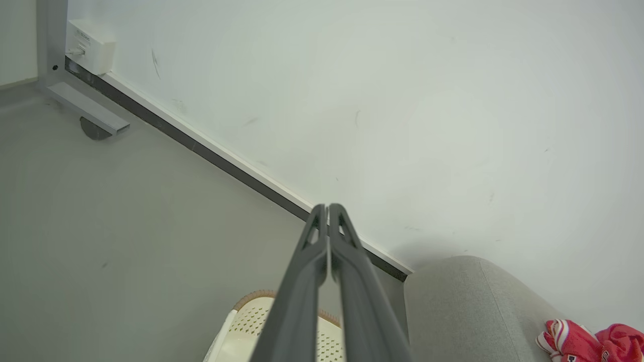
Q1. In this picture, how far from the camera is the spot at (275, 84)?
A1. 57.3 centimeters

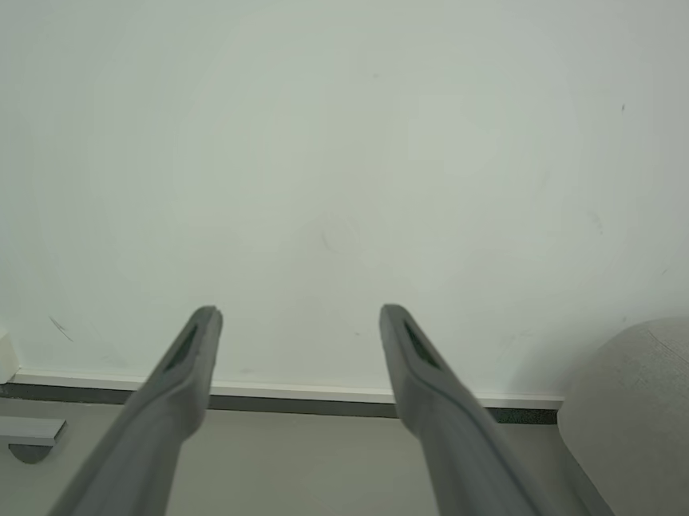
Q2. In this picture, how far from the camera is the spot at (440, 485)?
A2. 7.1 centimeters

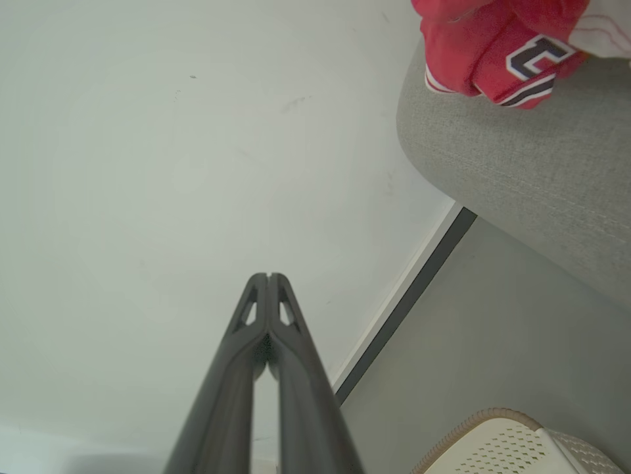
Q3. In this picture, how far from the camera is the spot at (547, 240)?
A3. 24.6 centimeters

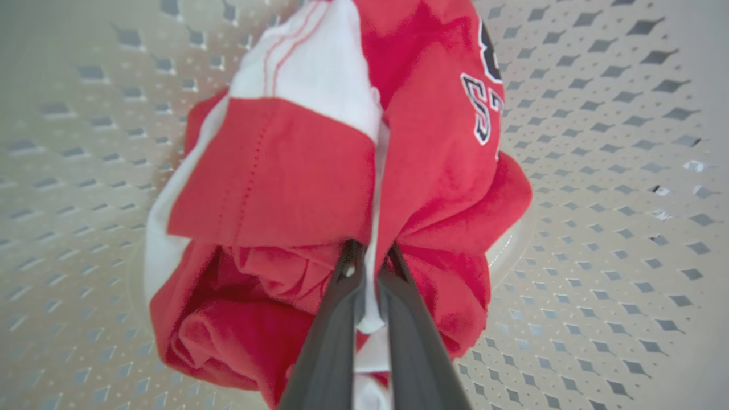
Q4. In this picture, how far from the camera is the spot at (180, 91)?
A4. 10.2 centimeters

